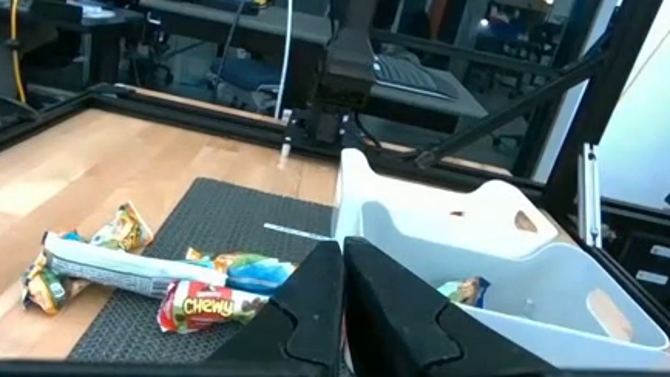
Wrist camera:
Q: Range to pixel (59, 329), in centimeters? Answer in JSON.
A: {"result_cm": 33.3}
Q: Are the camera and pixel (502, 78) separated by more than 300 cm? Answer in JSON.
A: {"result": true}
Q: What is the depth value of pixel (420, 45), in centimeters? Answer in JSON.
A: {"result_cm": 368.6}
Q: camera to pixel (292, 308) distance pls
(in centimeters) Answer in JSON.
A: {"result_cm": 7.1}
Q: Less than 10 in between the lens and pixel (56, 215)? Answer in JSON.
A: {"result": false}
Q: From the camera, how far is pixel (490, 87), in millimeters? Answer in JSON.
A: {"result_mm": 3755}
